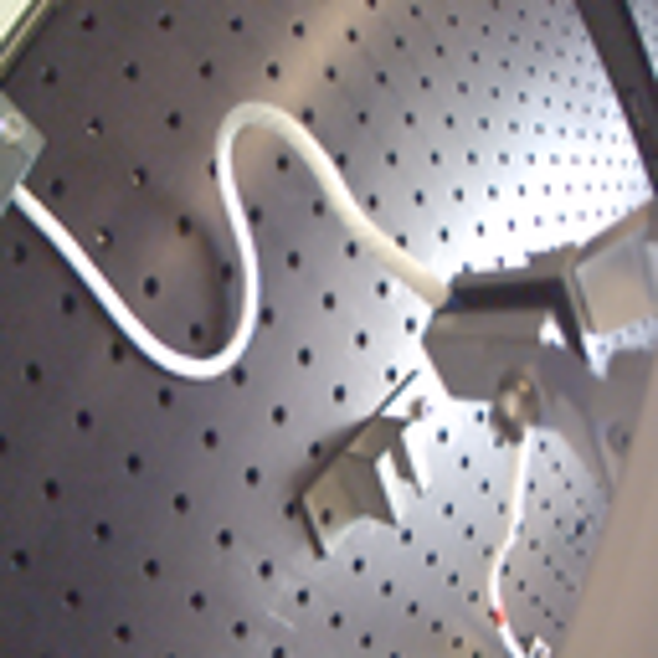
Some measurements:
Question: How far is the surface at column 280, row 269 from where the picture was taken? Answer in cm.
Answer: 25.8cm.

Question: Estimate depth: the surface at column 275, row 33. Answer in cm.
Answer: 25.4cm.

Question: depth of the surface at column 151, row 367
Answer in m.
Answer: 0.221m.

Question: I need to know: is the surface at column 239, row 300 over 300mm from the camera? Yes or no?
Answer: No.

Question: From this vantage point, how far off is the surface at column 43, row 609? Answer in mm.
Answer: 191mm.

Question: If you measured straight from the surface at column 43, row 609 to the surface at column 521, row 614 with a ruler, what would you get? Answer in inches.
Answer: 12.6in.

